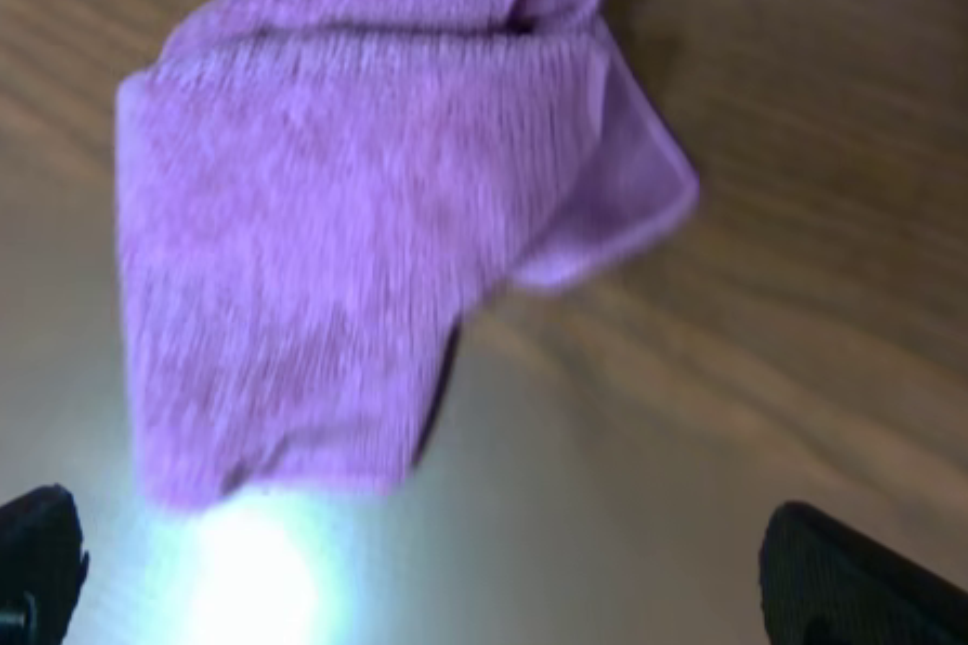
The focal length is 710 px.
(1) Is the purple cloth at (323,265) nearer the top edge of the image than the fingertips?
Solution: Yes.
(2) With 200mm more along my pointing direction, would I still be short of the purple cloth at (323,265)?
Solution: No.
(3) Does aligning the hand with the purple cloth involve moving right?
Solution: No.
